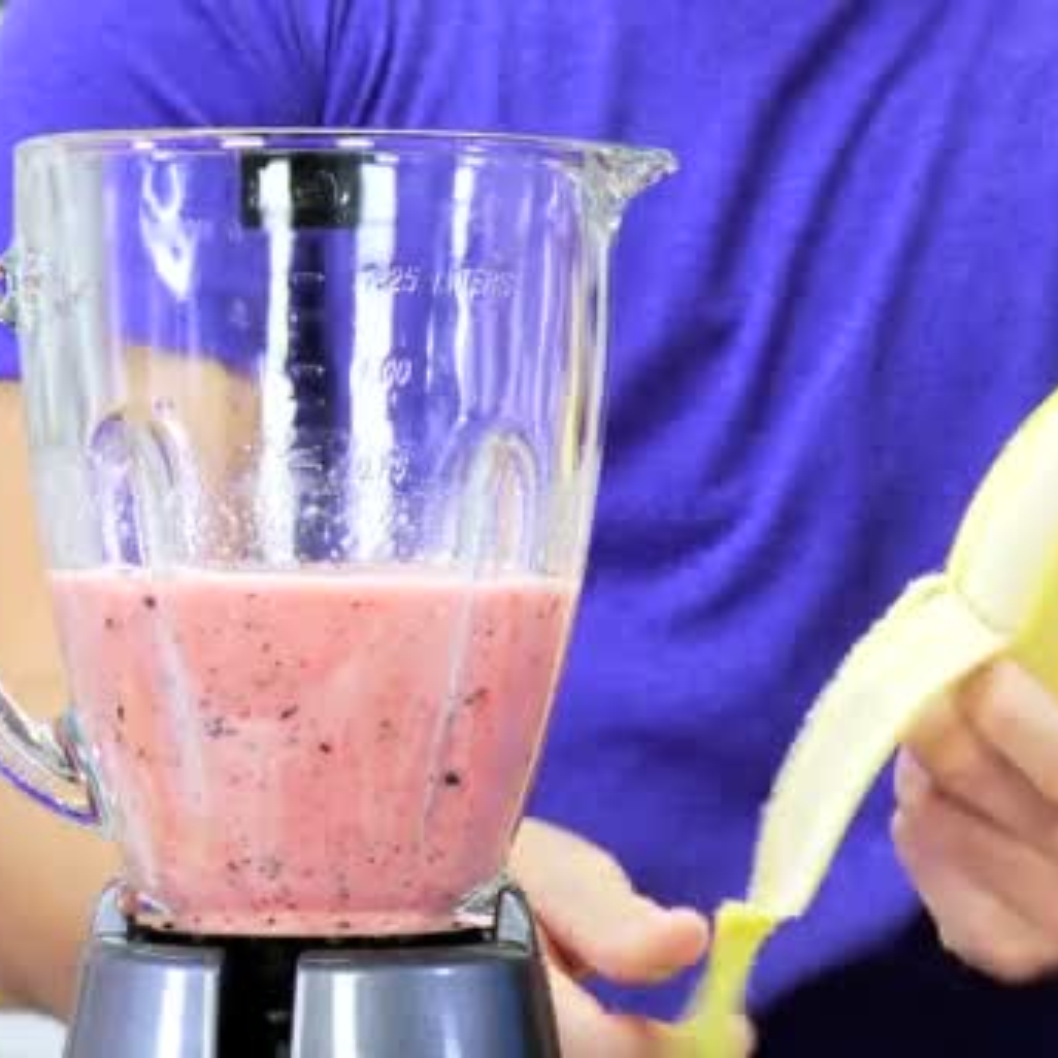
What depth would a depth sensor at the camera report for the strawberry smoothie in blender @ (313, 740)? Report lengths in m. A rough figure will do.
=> 1.10 m.
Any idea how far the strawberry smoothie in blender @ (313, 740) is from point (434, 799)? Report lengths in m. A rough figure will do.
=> 0.03 m.
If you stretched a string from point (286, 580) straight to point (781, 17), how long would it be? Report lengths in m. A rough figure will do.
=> 0.53 m.
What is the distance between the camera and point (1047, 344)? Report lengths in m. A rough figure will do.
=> 1.57 m.
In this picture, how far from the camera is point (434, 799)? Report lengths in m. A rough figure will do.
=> 1.12 m.
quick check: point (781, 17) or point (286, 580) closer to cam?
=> Point (286, 580).
